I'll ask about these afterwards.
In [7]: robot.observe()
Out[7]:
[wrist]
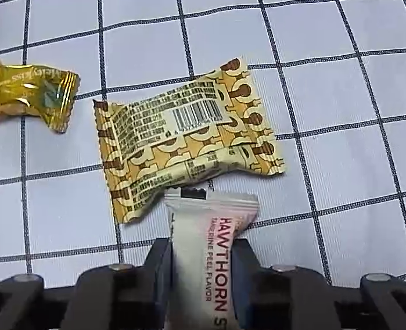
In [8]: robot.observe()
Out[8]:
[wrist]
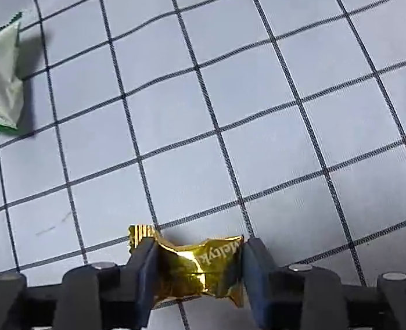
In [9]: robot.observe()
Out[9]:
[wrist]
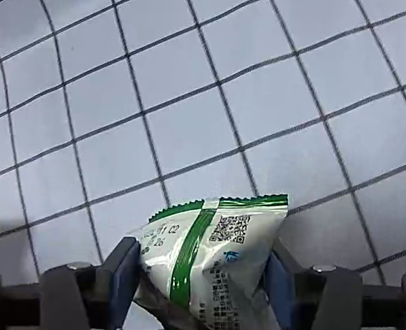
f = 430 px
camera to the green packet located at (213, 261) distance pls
12 cm from the camera.
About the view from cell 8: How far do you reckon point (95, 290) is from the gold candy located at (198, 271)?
I get 5 cm.
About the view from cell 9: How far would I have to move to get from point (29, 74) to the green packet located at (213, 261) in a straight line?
roughly 19 cm
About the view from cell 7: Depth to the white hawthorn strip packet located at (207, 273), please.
Looks like 13 cm.
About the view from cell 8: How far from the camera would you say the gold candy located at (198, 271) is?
The depth is 13 cm.
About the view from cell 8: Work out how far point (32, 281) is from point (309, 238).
About 14 cm, straight-line.
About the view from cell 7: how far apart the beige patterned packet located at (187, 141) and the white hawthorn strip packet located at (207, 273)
Approximately 6 cm.
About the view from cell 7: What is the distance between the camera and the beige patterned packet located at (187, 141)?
About 17 cm from the camera.
